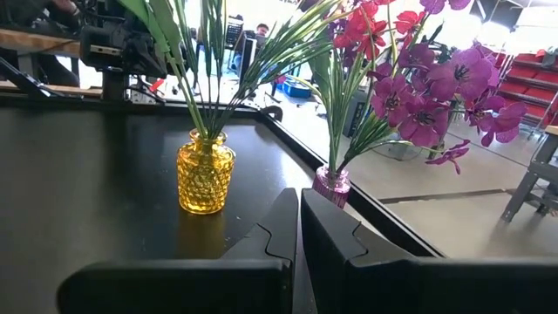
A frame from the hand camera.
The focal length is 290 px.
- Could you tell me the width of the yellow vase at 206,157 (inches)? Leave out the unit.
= 2.6
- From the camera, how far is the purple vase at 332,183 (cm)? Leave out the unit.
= 36.0
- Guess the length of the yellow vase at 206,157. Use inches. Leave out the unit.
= 3.9
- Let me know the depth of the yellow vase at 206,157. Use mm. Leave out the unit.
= 340
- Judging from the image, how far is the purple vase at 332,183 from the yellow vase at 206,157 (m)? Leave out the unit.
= 0.160
